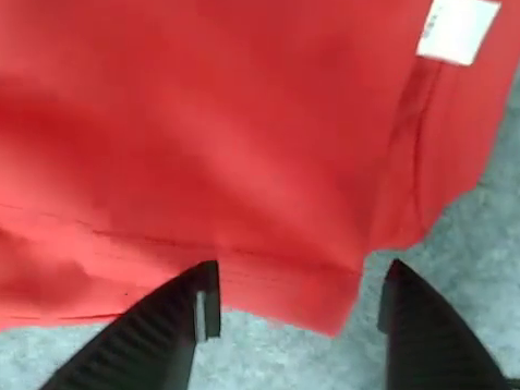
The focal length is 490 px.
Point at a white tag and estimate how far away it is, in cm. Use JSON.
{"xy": [457, 26], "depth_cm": 12.3}
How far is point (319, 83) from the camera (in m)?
0.129
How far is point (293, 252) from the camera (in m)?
0.146
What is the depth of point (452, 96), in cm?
13.3
